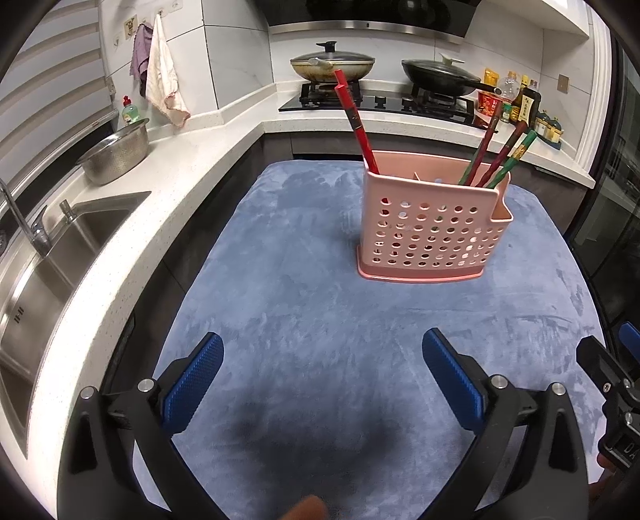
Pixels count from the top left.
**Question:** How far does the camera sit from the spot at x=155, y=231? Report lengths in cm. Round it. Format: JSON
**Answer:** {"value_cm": 31}

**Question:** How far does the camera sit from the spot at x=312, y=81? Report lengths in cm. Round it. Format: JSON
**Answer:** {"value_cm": 76}

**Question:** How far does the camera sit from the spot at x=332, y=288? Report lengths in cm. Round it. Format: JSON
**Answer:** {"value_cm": 31}

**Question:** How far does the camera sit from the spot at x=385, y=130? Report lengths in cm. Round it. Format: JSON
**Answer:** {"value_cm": 61}

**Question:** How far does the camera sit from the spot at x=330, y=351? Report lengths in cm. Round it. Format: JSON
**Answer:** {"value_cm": 25}

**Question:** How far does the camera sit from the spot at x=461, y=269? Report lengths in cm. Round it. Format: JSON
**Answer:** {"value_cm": 29}

